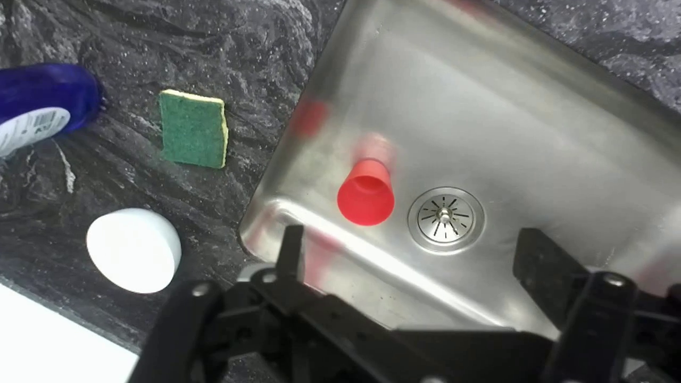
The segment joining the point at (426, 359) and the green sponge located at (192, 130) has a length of 41.4 centimeters.
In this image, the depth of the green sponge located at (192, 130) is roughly 43.4 centimeters.
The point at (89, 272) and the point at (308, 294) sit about 54.3 centimeters from each other.
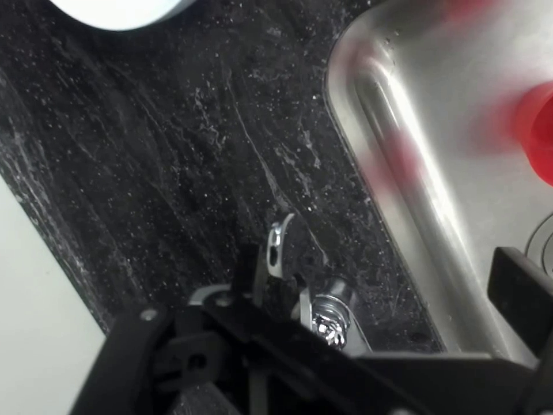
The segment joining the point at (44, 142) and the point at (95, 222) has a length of 4.7 centimeters.
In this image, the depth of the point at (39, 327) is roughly 19.8 centimeters.
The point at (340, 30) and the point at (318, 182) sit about 8.8 centimeters from each other.
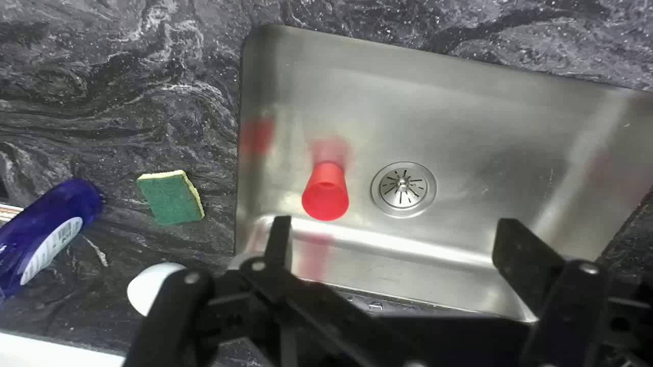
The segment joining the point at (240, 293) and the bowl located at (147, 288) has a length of 56.6 centimeters.
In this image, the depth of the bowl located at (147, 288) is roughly 59.7 centimeters.
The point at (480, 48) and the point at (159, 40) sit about 35.7 centimeters from each other.
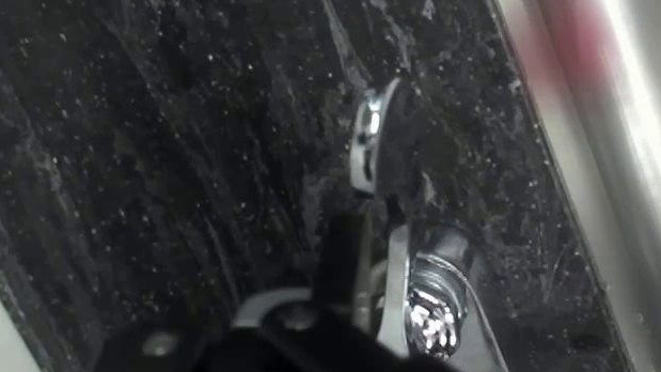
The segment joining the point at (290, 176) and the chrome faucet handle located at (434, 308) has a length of 7.6 centimeters.
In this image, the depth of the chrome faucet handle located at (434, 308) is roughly 25.8 centimeters.
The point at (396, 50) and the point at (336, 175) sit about 5.3 centimeters from each other.
